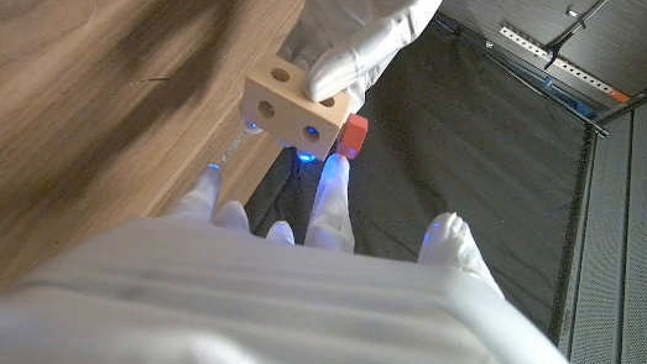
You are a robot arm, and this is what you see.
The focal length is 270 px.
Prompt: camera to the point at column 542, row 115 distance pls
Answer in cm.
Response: 99.5 cm

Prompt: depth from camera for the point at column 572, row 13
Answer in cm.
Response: 174.4 cm

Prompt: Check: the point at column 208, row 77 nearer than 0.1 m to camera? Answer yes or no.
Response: no

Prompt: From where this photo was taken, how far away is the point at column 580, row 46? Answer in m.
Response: 1.823 m

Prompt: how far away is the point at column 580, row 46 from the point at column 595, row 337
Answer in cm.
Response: 152.6 cm

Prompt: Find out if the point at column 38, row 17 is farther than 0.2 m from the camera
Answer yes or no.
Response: no

